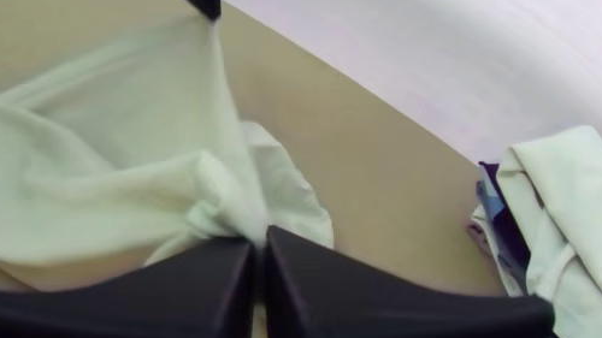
Q: nearer the camera? the point at [338, 282] or the point at [30, 27]
A: point at [338, 282]
Q: Which lies at a shorter distance from the camera: the point at [349, 236] or the point at [419, 183]?
A: point at [349, 236]
Q: Where along the depth axis is the point at [271, 46], counting from the camera? Use centimetres.
A: 57.7
Q: the depth at the point at [350, 155]? Use centimetres.
A: 47.5
Q: Camera-to-point at [476, 330] range? Use centimetres.
A: 4.1
Q: In the actual world, the point at [349, 236] is how far from the point at [338, 282]? Use centimetres.
A: 34.1
Q: The point at [419, 183] and the point at [476, 330]: distance? Use centimetres.
A: 45.9
